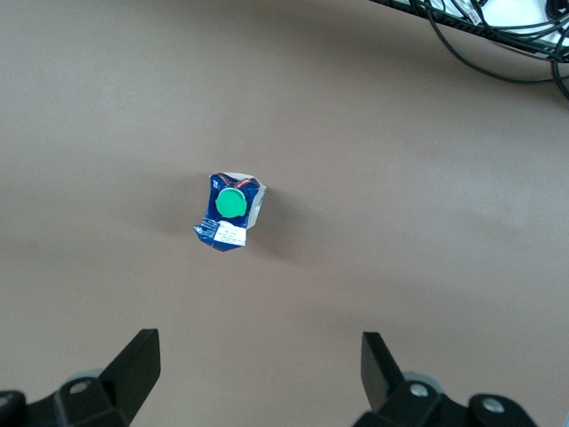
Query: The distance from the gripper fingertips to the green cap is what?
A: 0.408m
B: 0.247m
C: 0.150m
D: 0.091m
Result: B
